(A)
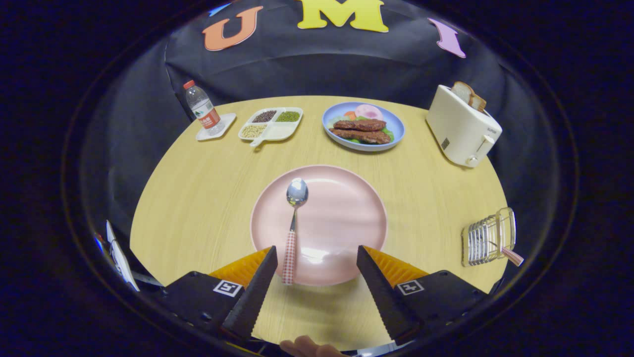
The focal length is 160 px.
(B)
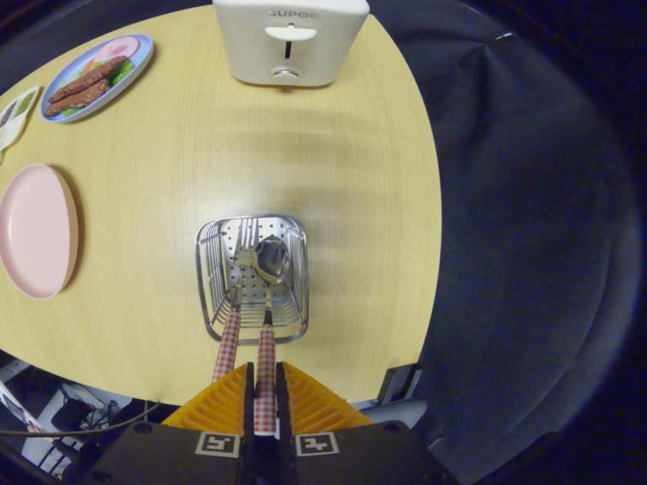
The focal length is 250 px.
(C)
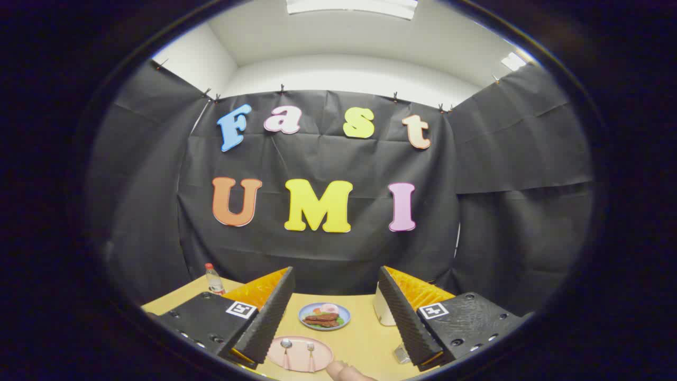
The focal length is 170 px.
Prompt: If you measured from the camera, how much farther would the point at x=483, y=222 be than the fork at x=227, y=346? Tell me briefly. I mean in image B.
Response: The point at x=483, y=222 is 56.8cm farther back.

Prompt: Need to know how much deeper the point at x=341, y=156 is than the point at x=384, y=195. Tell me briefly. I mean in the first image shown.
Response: Depth difference is 5.9cm.

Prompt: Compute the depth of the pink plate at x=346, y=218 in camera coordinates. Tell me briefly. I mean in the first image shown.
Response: About 24.0cm.

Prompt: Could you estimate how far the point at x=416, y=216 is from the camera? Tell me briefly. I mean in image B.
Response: It's roughly 31.1cm from the lens.

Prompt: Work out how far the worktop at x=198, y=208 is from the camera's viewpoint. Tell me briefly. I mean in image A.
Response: It's about 25.4cm away.

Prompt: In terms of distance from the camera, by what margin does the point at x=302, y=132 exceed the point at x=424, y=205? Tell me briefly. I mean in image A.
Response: Estimated 13.1cm.

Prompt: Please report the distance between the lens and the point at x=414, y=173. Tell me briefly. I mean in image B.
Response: That's 30.6cm.

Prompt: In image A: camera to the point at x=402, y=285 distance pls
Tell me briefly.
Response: It's roughly 6.3cm from the lens.

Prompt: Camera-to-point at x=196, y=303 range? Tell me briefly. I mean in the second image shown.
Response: Approximately 25.5cm.

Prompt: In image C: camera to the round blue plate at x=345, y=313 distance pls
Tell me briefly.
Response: About 53.2cm from the camera.

